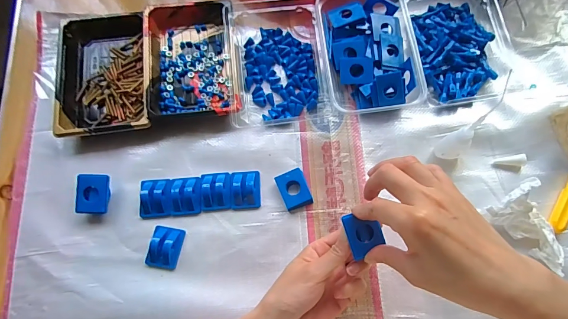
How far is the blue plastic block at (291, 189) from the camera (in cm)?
39.5
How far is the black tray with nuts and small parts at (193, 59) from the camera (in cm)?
41.8
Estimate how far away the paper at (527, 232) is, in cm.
36.4
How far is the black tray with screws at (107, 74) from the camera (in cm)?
41.6
